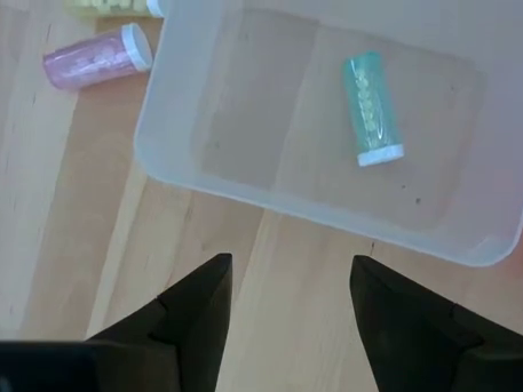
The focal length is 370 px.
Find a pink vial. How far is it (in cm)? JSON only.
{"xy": [112, 56], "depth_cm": 22.6}
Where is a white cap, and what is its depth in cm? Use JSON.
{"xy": [135, 41], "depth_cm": 22.3}
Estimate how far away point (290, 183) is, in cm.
23.8
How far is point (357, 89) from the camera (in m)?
0.217
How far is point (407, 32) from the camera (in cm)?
22.7
